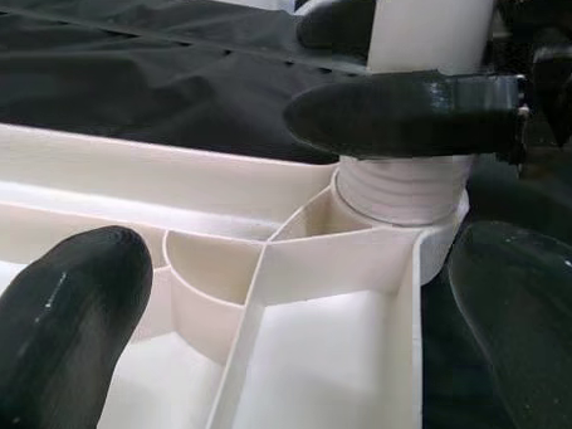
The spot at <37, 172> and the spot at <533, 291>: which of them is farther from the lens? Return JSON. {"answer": "spot at <37, 172>"}
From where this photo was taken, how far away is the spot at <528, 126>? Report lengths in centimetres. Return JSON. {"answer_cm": 15.9}
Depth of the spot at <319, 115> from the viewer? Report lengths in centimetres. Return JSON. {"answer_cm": 17.4}
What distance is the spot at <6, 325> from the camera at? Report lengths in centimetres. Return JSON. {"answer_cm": 6.0}
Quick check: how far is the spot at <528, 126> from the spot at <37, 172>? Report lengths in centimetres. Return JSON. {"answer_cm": 20.3}
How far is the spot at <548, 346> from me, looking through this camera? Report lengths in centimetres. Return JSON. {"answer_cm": 7.2}
